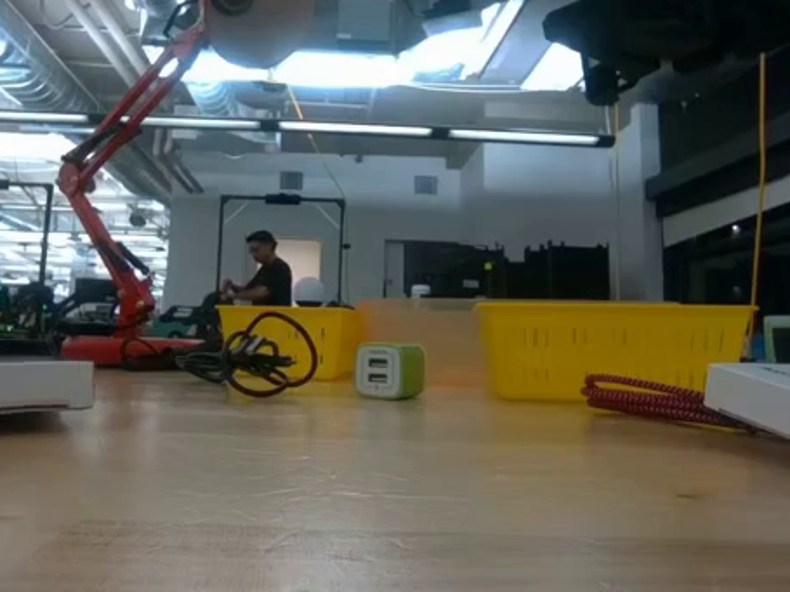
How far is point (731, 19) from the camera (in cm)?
28.4
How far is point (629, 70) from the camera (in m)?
0.335
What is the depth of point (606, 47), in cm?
31.6
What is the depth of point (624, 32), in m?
0.299
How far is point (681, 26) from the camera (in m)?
0.294
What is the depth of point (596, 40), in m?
0.305
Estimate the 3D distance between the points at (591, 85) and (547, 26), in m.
0.119
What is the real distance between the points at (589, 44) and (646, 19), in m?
0.029
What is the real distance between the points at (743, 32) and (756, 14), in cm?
1.1
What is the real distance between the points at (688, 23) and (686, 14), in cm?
0.5
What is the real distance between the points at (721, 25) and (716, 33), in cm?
1.3
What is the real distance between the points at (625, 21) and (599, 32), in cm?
1.4
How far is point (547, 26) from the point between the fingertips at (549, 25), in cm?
0.2
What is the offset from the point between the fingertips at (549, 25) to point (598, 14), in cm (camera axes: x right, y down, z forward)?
2.3, -0.2, -0.8
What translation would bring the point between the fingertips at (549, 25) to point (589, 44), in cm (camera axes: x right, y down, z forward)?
2.4, 0.8, 0.5
